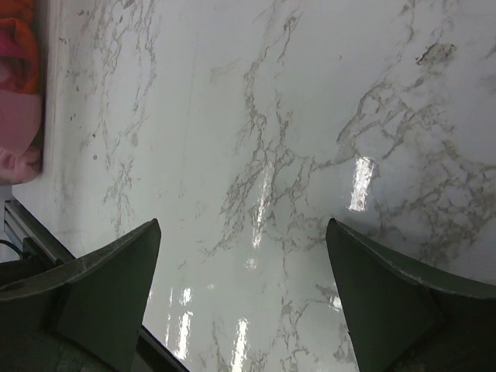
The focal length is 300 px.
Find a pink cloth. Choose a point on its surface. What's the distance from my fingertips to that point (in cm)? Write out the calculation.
Where the fingertips would meet: at (242, 229), depth ≈ 14.9 cm
Pink cloth: at (19, 108), depth ≈ 44.2 cm
Forward = object depth − fingertip depth = 44.2 − 14.9 = 29.3 cm
Right of the fingertips ≈ -33.3 cm
Down from the fingertips ≈ -13.6 cm
Straight-line distance = √(forward² + right² + down²) = √(29.3² + (-33.3)² + (-13.6)²) = 46.4 cm
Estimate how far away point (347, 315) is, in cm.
12.3
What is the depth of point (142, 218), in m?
0.278
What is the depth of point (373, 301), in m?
0.098
